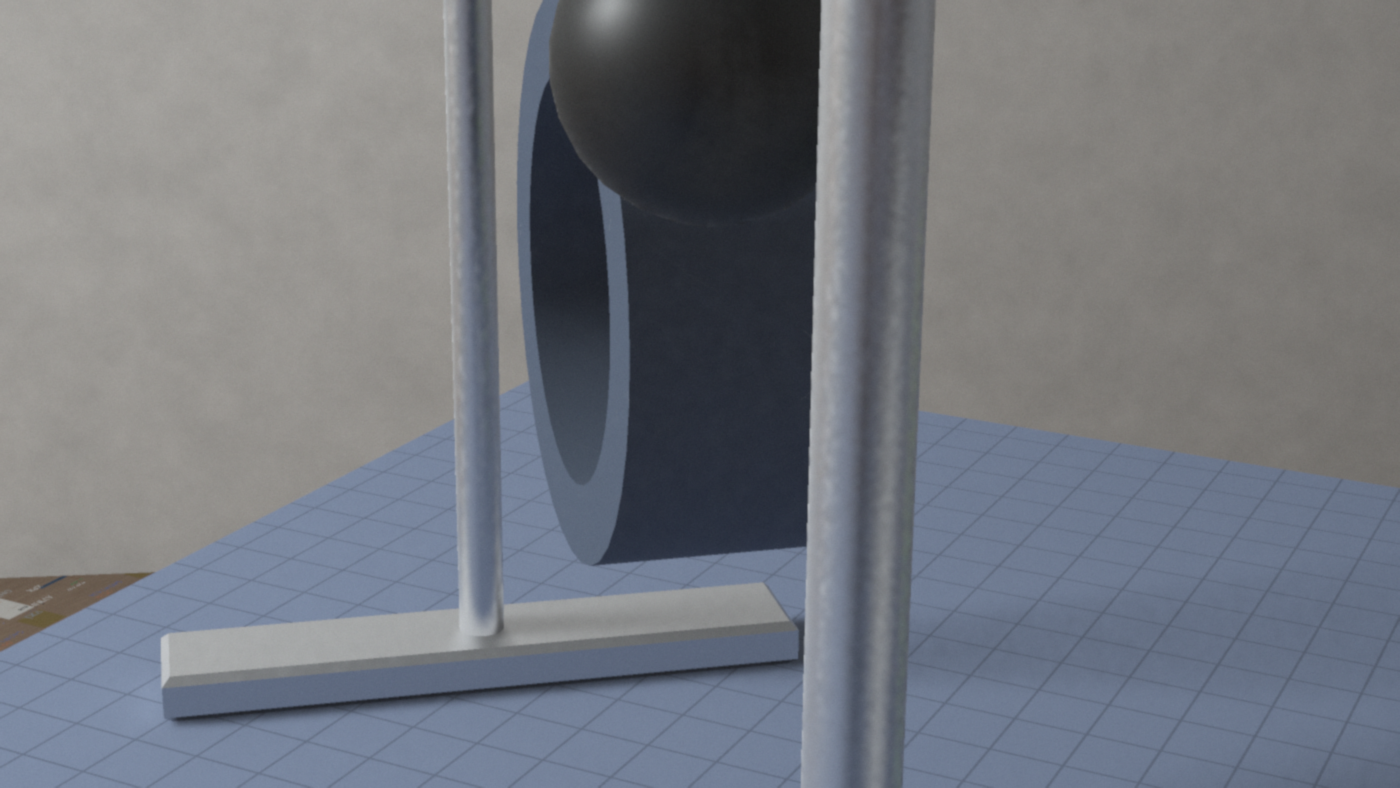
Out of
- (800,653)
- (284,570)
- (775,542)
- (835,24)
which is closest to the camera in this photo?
(835,24)

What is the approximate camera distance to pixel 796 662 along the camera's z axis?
0.57 meters

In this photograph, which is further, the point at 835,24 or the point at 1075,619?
the point at 1075,619

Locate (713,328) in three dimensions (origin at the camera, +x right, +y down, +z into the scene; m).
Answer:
(0.002, -0.011, 0.360)

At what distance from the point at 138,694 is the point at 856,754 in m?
0.35

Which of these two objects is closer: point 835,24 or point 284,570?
point 835,24

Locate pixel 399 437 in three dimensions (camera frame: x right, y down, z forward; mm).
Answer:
(-370, 54, 2712)

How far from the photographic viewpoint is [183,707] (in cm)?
53.4

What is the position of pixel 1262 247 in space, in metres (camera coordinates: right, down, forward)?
(0.710, -0.185, 2.776)

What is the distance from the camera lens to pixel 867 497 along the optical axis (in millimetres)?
228

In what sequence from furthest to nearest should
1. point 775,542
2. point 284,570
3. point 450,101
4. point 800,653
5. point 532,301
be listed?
point 284,570 → point 800,653 → point 450,101 → point 532,301 → point 775,542

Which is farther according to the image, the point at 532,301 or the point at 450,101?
the point at 450,101

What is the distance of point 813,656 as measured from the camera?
0.24 meters

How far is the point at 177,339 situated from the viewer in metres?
2.64

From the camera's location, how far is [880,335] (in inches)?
8.78

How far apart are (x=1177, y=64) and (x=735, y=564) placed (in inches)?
85.79

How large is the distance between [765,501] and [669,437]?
26 mm

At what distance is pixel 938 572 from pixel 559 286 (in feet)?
0.73

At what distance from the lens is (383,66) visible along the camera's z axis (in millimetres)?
2570

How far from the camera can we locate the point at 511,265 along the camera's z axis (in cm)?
266.3

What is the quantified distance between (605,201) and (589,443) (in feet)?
0.25

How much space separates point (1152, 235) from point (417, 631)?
229.9 cm

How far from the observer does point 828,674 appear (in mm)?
236
